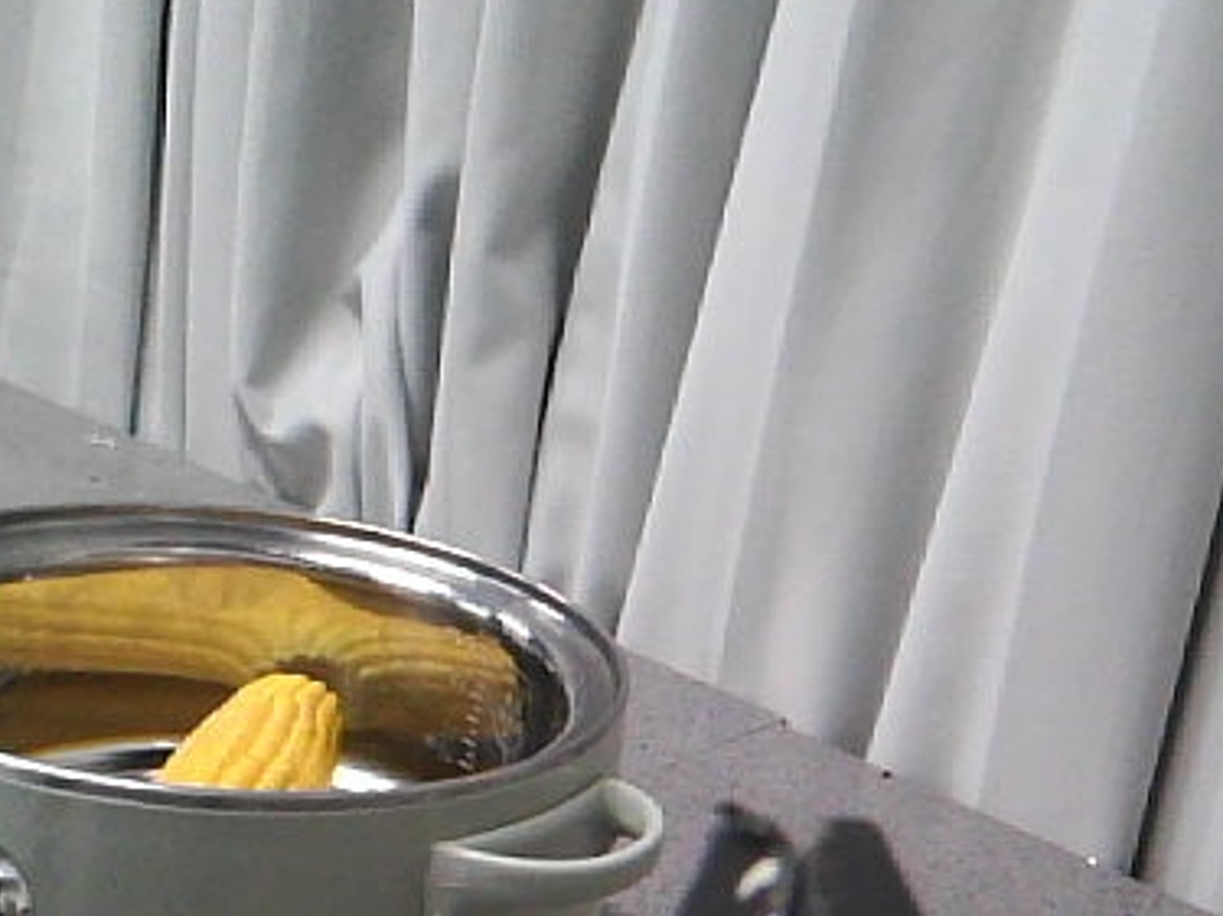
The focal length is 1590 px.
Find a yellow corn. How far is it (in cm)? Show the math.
Location: (269, 738)
Edge pixels: (190, 730), (340, 730)
Size in the image = 340 - 190 = 150 px
True size: about 4.8 cm
Depth = focal length * true size / size in the image = 1590 * 4.8 / 150 = 50.9 cm
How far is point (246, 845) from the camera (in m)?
0.382
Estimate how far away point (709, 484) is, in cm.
88.6
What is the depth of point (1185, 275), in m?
0.724
